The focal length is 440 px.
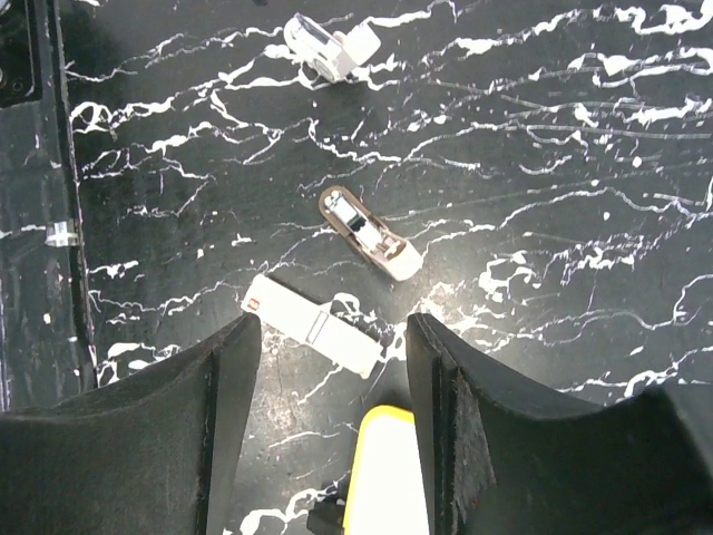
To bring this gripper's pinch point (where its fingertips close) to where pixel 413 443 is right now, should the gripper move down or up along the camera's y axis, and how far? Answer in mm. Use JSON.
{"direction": "down", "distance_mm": 92}

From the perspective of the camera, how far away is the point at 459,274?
1.094ft

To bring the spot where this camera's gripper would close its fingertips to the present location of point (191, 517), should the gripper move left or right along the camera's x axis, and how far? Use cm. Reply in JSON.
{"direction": "left", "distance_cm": 2.4}

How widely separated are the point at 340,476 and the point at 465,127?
28.4 cm

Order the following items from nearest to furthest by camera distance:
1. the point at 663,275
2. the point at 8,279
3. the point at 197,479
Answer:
the point at 197,479 → the point at 663,275 → the point at 8,279

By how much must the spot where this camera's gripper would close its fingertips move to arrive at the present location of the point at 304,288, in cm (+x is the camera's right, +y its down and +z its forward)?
(-3.3, -0.4, 19.1)

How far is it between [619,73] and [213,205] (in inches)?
13.32

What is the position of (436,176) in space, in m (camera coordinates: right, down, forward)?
(0.061, -0.074, 0.342)

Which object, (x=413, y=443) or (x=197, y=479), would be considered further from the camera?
(x=413, y=443)

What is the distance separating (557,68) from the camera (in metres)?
0.344

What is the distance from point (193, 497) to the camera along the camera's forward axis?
8.5cm

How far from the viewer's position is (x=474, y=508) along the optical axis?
7.5 centimetres

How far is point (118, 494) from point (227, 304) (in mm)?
291

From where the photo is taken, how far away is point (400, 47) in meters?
0.354

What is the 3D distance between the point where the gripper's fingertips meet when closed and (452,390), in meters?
0.069

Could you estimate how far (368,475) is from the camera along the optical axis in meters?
0.292

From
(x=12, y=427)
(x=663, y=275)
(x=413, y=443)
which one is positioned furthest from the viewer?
(x=663, y=275)

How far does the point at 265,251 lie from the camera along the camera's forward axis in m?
0.345

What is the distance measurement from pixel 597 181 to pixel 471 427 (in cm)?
32.2

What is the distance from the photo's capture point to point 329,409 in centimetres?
33.0

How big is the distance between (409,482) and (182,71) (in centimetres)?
36.2

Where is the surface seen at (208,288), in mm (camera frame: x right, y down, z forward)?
(-117, 13, 346)

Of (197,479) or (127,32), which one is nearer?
(197,479)

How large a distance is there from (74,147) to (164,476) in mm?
386

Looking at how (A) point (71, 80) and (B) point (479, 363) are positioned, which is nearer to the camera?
(B) point (479, 363)

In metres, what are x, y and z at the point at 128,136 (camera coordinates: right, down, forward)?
(-0.191, -0.113, 0.363)

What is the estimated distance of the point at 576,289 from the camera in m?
0.327
